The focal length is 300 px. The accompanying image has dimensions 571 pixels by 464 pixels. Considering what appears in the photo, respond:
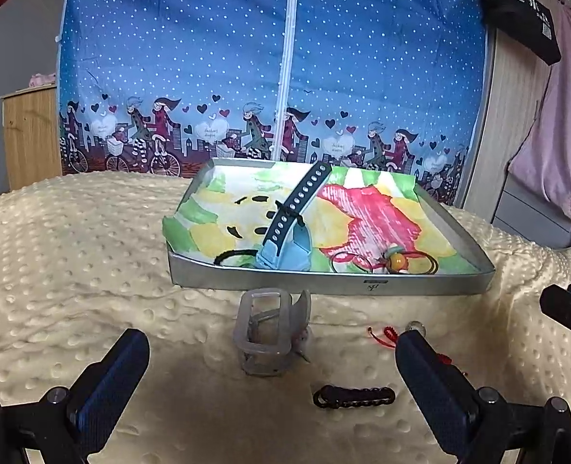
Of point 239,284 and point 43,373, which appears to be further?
point 239,284

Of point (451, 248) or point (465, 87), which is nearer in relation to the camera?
point (451, 248)

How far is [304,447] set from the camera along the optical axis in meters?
0.130

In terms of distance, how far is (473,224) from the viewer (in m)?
0.447

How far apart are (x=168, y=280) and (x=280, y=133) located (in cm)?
69.4

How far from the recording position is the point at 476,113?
0.908 metres

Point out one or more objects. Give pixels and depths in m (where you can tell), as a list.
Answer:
- blue dotted fabric wardrobe (277, 33): 0.730 m
- shallow silver tray (326, 283): 0.252 m
- orange bead (396, 260): 0.304 m
- translucent plastic clip (266, 331): 0.212 m
- dark blue watch strap (301, 202): 0.234 m
- short black beaded bracelet (353, 395)

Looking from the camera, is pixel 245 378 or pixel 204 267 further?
pixel 204 267

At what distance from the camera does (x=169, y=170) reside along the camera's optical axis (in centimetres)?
86.9

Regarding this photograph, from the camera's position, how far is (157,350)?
17.2 centimetres

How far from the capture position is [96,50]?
671 mm

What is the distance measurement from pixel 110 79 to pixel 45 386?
925 millimetres

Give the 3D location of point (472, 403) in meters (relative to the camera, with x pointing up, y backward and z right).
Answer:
(-0.047, -0.060, 0.053)

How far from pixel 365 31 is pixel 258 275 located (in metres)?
0.869

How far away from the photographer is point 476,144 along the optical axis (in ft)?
3.258

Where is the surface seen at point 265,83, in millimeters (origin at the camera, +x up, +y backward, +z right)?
(434, -788, -54)

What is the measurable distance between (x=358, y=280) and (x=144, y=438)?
205 mm

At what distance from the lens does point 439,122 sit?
2.851ft
